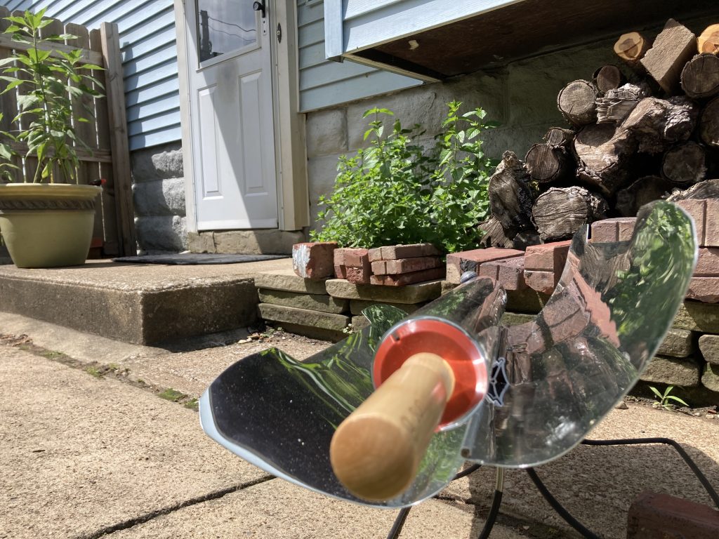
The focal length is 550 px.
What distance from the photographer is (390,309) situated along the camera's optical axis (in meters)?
0.99

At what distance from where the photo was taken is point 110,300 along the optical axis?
282 centimetres

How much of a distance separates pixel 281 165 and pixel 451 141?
1597mm

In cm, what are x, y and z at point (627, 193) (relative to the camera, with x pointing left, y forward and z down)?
(-104, 213, -30)

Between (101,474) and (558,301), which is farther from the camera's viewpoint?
(101,474)

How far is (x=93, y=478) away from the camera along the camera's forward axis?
54.1 inches

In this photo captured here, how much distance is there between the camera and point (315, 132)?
13.9 feet

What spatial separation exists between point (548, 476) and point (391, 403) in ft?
3.60

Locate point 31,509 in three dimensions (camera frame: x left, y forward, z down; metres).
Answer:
(0.73, 1.22, 0.53)

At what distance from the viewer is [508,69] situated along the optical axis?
3.05m

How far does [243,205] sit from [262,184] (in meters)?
0.31

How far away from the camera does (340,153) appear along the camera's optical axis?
405 cm

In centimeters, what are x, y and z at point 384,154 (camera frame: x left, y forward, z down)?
(-13, 284, -60)

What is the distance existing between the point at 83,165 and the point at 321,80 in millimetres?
3526

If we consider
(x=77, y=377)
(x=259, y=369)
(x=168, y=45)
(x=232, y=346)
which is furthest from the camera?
(x=168, y=45)

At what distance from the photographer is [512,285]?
1931 millimetres

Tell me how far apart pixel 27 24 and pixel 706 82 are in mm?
4580

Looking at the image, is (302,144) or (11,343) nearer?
(11,343)

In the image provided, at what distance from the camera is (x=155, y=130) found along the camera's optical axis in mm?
5996

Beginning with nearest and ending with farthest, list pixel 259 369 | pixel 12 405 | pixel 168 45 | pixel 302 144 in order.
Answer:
pixel 259 369
pixel 12 405
pixel 302 144
pixel 168 45

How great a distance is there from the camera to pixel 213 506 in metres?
1.23

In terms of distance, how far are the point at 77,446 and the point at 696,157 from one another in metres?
2.22

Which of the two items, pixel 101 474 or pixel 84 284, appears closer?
pixel 101 474
